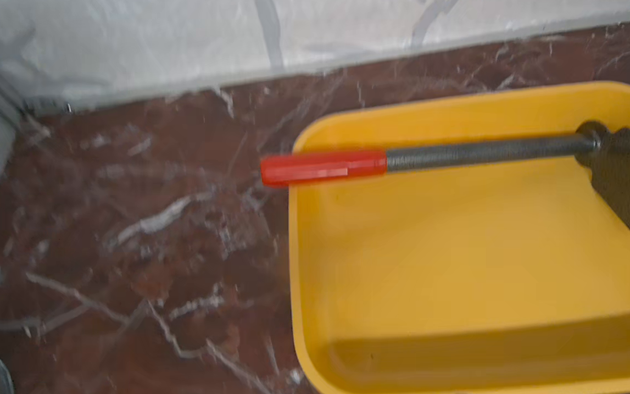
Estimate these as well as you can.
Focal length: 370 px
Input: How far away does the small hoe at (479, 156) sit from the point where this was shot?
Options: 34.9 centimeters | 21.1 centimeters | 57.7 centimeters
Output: 34.9 centimeters
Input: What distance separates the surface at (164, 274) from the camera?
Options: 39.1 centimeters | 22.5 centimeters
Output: 39.1 centimeters
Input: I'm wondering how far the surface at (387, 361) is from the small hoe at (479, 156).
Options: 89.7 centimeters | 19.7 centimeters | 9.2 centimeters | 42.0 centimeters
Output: 19.7 centimeters
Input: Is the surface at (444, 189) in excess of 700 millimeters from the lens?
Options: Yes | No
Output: No
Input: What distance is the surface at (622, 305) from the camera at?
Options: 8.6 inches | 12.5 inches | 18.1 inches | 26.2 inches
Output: 12.5 inches
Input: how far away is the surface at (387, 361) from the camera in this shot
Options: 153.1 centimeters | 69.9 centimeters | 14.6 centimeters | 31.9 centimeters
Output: 31.9 centimeters
